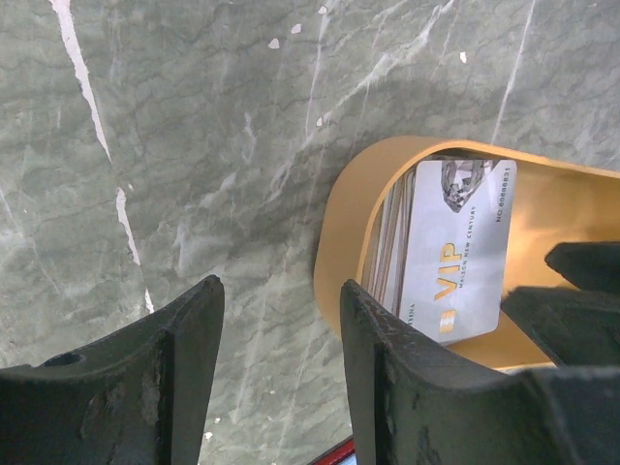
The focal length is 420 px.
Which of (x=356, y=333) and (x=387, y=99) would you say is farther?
(x=387, y=99)

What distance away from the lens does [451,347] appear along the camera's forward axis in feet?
0.681

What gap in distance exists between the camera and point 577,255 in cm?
20.9

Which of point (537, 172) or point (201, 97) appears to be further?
point (537, 172)

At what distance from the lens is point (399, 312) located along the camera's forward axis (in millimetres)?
184

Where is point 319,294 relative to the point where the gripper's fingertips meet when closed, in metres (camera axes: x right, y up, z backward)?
(0.014, -0.009, -0.036)

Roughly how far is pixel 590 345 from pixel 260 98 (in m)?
0.151

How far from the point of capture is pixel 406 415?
5.9cm

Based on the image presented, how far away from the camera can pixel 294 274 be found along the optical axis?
0.192 m

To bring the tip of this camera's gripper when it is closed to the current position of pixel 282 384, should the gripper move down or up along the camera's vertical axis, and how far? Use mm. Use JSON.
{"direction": "down", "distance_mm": 57}

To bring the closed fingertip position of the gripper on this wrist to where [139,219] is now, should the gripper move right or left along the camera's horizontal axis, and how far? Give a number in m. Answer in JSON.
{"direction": "left", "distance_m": 0.055}

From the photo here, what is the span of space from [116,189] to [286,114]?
7.2cm

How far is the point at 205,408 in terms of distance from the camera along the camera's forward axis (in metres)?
0.121

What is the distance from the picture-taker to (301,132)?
17.5cm

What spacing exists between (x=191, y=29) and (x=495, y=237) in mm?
155

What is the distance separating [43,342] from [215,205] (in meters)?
0.084

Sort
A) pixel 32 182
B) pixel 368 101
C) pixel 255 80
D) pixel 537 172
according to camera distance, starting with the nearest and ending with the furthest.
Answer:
pixel 32 182 < pixel 255 80 < pixel 368 101 < pixel 537 172

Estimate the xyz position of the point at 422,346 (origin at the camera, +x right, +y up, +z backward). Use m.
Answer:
(0.023, -0.023, -0.086)

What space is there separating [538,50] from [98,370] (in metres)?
0.240

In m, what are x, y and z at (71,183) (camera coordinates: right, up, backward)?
(-0.084, 0.017, -0.145)

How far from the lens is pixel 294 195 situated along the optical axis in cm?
18.1

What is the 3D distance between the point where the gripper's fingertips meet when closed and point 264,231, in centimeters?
3.8

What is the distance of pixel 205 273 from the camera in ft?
0.572

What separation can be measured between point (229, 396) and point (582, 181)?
218 mm

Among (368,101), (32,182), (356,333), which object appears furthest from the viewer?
(368,101)

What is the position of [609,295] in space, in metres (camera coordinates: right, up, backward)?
(0.105, -0.022, -0.147)

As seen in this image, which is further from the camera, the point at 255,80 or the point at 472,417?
the point at 255,80
